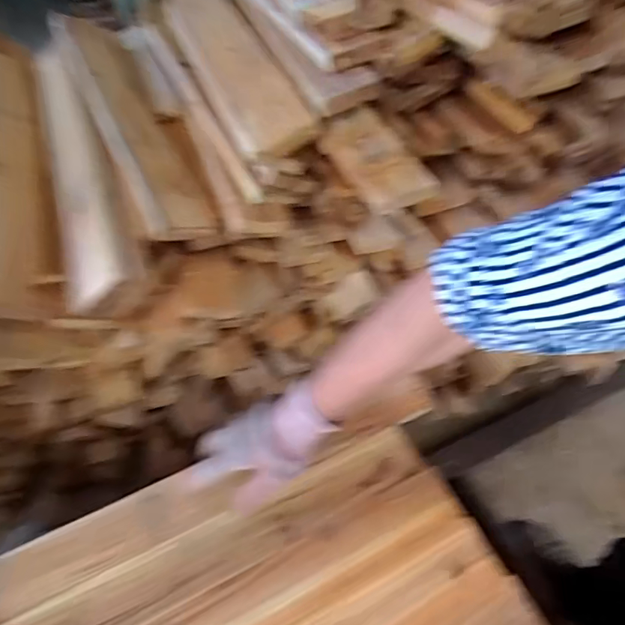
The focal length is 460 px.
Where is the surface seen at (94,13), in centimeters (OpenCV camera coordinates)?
(-108.2, -148.2, 229.4)

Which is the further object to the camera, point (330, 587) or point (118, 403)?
point (118, 403)

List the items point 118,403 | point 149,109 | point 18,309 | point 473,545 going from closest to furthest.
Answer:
1. point 18,309
2. point 473,545
3. point 149,109
4. point 118,403

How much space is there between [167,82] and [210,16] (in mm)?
108

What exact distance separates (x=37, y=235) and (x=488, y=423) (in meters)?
1.037

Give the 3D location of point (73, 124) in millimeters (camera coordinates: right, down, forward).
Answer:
(-285, -225, 555)

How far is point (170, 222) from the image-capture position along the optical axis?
0.480m

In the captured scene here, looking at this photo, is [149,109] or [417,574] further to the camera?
[149,109]

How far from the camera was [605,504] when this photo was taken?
1.180 m

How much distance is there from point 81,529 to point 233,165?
427 millimetres

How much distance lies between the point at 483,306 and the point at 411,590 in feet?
1.013

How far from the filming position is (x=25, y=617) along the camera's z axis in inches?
17.66

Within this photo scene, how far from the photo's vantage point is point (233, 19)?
634mm

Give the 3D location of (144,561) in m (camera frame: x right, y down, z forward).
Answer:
(-0.172, 0.255, 0.477)

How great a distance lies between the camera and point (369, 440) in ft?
1.804

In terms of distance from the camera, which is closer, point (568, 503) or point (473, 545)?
point (473, 545)

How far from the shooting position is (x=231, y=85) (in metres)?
0.553

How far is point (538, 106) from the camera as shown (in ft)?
1.939

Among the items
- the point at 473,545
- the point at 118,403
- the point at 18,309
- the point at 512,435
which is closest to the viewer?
the point at 18,309

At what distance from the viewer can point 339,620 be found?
0.446 metres

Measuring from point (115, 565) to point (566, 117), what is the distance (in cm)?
76.0

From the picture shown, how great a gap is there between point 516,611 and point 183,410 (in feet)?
1.825

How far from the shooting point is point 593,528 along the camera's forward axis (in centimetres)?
114.7
